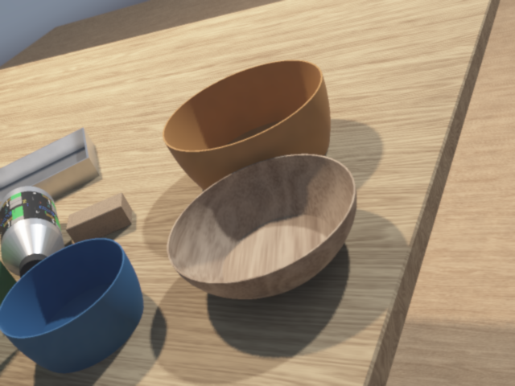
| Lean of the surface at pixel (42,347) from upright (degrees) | 3 |
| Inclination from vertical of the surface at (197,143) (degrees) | 15 |
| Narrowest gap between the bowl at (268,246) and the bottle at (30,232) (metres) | 0.144 |
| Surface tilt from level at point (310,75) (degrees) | 85 |
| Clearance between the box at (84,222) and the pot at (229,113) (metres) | 0.074 |
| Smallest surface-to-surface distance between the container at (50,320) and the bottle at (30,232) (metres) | 0.026 |
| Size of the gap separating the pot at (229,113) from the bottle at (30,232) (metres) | 0.140 |
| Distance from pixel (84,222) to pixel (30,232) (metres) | 0.059 |
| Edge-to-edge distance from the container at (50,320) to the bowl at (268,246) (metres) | 0.037 |
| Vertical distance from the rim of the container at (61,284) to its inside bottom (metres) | 0.047 |
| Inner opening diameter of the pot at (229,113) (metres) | 0.173 |
